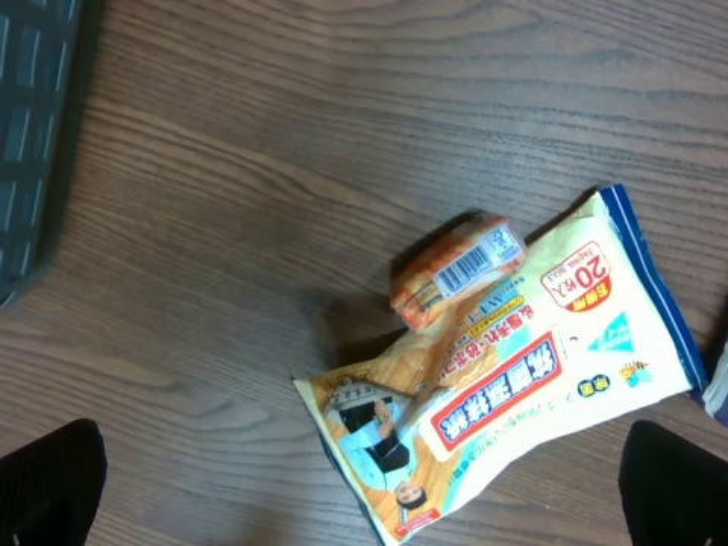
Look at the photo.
On which side, left or right, of the fingers is the packet located at (536, 354)?
(a) right (b) left
(a) right
If the gripper moves 400 mm in the direction it points, is it still short of the packet located at (536, 354), or not?
(a) Yes (b) No
(b) No
